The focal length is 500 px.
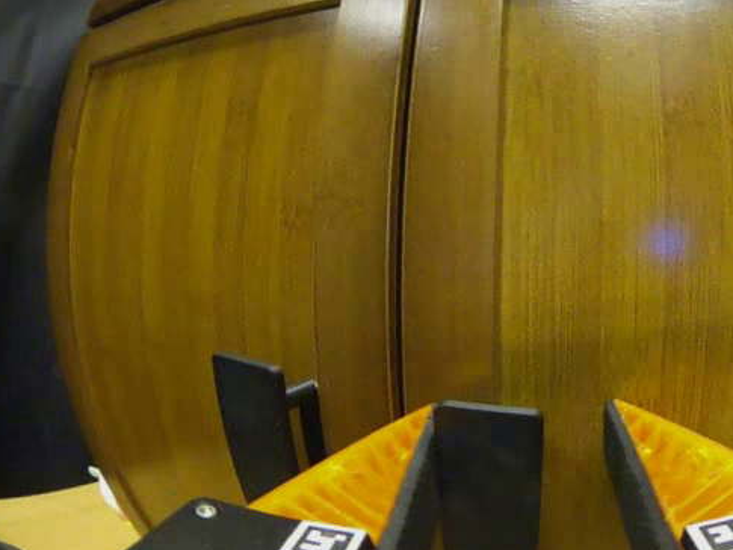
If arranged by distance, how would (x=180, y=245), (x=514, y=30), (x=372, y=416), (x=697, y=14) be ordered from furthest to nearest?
(x=180, y=245) → (x=372, y=416) → (x=514, y=30) → (x=697, y=14)

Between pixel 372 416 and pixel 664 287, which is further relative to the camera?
pixel 372 416

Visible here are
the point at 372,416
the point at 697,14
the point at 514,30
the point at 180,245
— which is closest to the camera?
the point at 697,14

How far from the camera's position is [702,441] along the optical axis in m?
0.100

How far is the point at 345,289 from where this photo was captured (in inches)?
7.52

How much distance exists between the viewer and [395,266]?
180mm

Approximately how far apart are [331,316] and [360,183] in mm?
61

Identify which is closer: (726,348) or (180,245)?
(726,348)

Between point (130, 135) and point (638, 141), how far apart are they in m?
0.283

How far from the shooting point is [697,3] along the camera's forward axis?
4.36 inches

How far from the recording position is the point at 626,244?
0.452 ft

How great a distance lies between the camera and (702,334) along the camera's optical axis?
12.7 cm

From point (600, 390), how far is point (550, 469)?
1.53 inches

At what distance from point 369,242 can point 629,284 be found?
0.313 feet

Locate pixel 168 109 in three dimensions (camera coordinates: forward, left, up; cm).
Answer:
(25.2, 12.2, 9.8)

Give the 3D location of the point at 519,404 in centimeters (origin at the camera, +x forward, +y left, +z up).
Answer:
(16.0, -5.0, -5.3)

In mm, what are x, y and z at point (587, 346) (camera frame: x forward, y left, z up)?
(147, -70, -29)

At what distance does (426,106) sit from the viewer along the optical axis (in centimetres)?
16.7

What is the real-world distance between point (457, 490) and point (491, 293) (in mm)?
76

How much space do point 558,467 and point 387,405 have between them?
0.226 ft

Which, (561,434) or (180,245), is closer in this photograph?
(561,434)

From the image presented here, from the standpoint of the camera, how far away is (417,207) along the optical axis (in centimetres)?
17.3

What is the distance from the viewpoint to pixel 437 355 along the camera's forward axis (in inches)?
6.81
